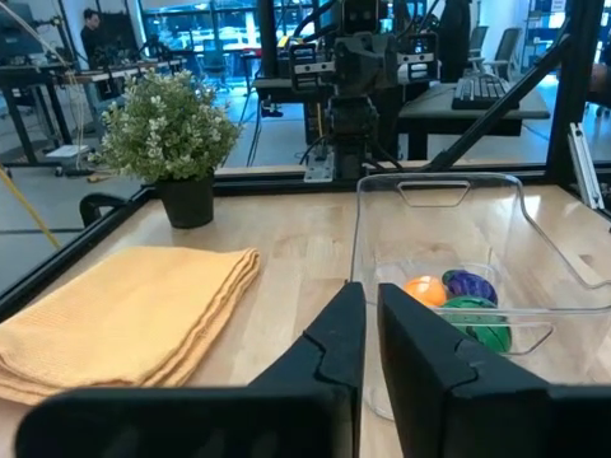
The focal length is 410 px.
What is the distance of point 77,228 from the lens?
2.661 m

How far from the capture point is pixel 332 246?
53.5 cm

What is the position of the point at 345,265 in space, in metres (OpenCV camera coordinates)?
(0.049, 0.044, 0.492)

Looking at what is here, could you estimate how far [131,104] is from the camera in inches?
20.81

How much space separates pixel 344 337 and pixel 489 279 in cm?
41.6

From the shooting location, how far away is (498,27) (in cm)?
378.9

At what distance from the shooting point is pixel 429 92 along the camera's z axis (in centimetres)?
122.9

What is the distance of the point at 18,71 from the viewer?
11.791 feet

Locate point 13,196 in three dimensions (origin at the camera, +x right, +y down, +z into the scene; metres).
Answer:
(-2.236, -0.248, 3.310)

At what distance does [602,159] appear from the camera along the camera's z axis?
71.0 centimetres

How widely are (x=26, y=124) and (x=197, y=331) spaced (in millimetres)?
4650

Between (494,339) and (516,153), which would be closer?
(494,339)

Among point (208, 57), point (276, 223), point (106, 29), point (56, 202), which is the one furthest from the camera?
point (208, 57)

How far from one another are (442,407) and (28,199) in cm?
379.2

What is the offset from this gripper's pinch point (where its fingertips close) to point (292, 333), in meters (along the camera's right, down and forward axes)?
(-0.030, 0.078, 0.277)

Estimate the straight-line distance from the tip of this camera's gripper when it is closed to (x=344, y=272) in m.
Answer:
0.368

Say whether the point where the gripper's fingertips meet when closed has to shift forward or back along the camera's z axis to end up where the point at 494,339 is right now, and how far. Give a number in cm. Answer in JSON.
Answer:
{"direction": "forward", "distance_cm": 15.4}

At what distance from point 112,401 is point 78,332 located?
15.62 inches

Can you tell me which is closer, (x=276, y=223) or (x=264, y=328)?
(x=264, y=328)

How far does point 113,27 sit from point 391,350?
15.944ft

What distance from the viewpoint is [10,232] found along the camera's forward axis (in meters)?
2.686

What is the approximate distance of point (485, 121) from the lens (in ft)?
2.170

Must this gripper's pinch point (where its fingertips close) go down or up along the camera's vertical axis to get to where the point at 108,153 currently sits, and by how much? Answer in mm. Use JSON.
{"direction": "up", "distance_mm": 116}

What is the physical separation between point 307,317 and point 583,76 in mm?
569

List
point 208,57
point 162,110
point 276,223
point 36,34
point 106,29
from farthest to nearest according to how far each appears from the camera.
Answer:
point 208,57 > point 106,29 > point 36,34 > point 276,223 > point 162,110

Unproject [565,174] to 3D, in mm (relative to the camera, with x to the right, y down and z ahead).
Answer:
(433, -90, 653)

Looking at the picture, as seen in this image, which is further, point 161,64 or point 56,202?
point 161,64
